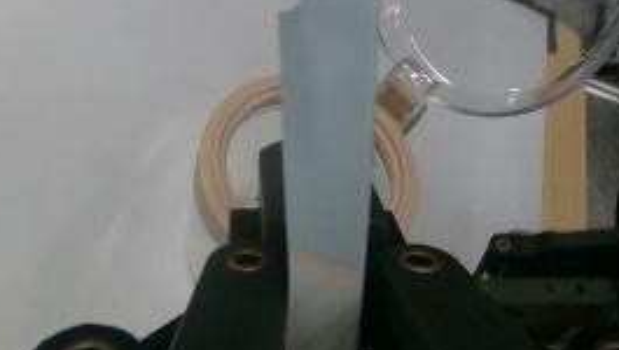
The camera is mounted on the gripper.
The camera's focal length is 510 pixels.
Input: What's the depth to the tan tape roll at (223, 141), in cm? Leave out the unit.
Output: 18
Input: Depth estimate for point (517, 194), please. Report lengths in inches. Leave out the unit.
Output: 13
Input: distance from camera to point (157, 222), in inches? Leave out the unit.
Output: 10
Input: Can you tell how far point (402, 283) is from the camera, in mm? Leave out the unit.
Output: 75
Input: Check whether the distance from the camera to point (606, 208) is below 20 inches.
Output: No
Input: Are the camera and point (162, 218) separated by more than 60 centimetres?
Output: No
